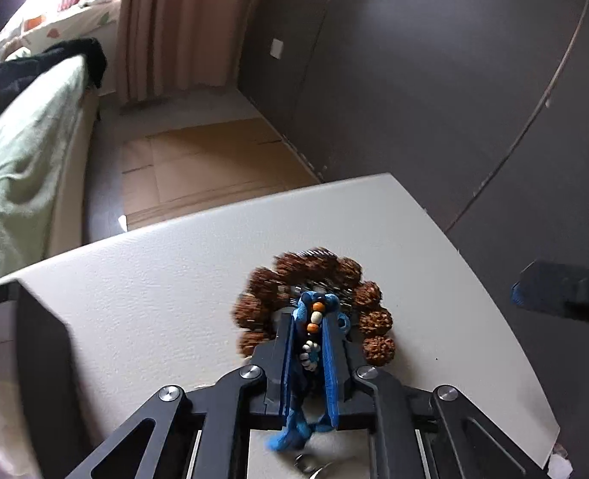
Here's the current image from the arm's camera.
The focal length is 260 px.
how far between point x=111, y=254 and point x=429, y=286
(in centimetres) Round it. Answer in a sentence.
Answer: Measured point to point, point x=111, y=254 and point x=429, y=286 are 25 cm apart.
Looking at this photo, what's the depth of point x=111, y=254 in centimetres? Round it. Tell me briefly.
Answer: The camera's distance to point x=111, y=254 comes out to 15 cm.
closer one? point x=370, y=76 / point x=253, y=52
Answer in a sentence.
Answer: Between point x=370, y=76 and point x=253, y=52, the one closer to the camera is point x=370, y=76.
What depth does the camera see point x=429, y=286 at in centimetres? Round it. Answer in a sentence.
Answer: From the viewpoint of this photo, point x=429, y=286 is 19 cm away.
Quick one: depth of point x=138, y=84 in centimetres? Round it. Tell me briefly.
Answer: The distance from the camera to point x=138, y=84 is 100 cm.
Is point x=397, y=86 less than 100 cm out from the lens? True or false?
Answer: true
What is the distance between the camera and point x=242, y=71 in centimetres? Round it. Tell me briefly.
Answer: Point x=242, y=71 appears at a camera distance of 128 cm.
